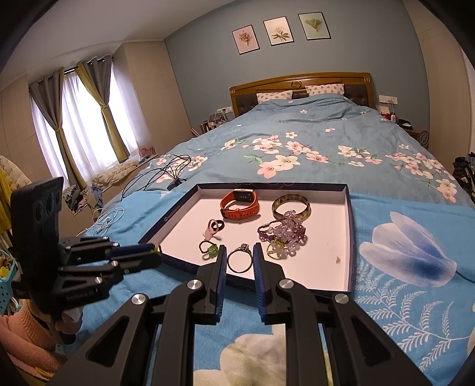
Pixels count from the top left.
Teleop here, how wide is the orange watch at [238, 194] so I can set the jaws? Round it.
about 7 cm
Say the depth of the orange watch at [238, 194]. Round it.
about 34 cm
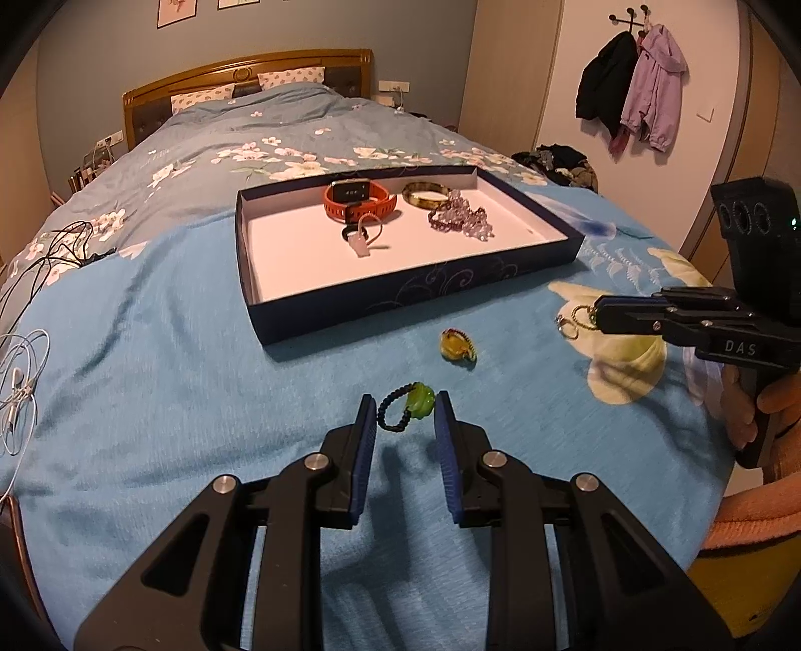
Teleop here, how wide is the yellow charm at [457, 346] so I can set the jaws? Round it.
about 2 cm
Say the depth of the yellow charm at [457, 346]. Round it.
about 18 cm
